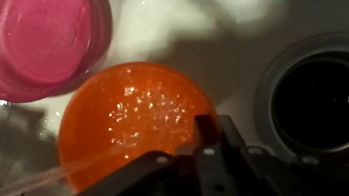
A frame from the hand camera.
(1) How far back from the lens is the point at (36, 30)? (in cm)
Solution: 28.5 cm
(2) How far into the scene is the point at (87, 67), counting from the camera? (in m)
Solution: 0.272 m
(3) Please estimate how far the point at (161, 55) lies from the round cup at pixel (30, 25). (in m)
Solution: 0.119 m
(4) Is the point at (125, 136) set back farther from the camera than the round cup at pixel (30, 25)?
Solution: no
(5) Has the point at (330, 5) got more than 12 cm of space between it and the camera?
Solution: yes
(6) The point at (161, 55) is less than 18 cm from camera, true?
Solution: no
